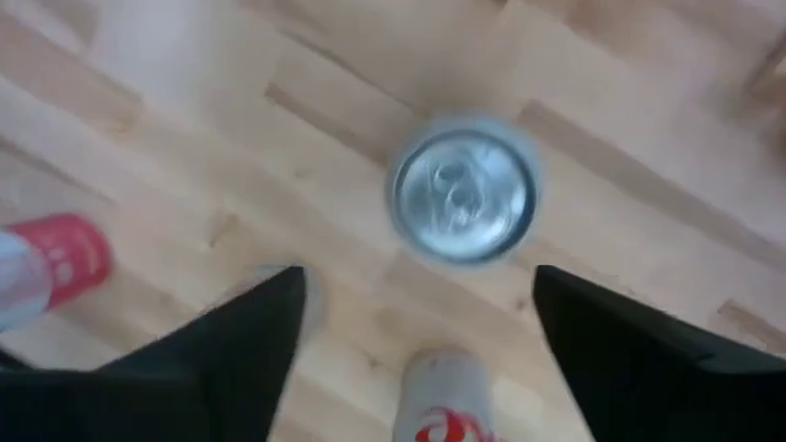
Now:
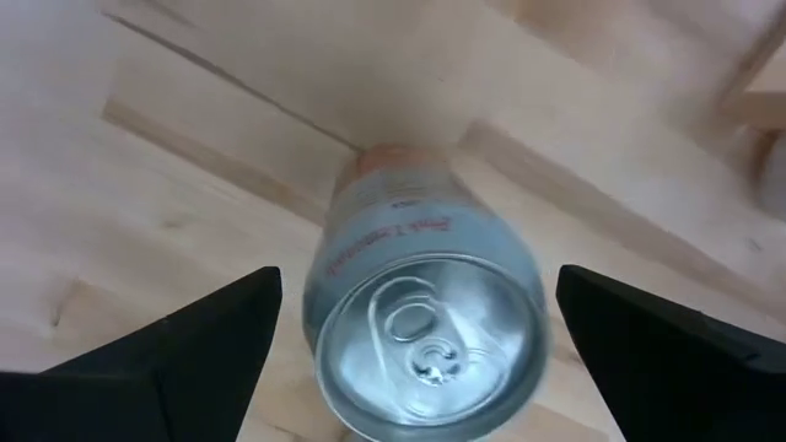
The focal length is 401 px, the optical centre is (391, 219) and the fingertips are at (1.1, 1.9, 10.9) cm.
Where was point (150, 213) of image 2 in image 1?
[286, 166]
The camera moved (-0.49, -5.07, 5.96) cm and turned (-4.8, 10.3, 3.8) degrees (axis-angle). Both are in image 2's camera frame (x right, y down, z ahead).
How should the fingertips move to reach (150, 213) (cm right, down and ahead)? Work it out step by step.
Match in image 1: (286, 166)
Lens distortion: small
Corrected for the turn = (286, 166) rotated by (4.8, -10.3, -3.8) degrees = (197, 137)
Shift in y = 137 − 213 = -76 px
Pixels from centre = 137 − 219 = -82 px
Depth = (focal length × move down − pixels from centre × move ahead) ÷ shift = (401 × (-5.07) − (-82) × 5.96) ÷ (-76) = (-2033.07 − (-488.72)) ÷ (-76) = -1544.35 ÷ (-76) = 20.3 cm
Right of the camera = (x − centre x) × depth ÷ focal length = (150 − 391) × 20.3 ÷ 401 = -12.2 cm
Down from the camera = (y − centre y) × depth ÷ focal length = (213 − 219) × 20.3 ÷ 401 = -0.3 cm
From the fingertips = (right, down, depth) − fingertips = (-12.2, -0.3, 20.3) − (1.1, 1.9, 10.9) = (-13.3, -2.2, 9.4) cm
Between the fingers? no
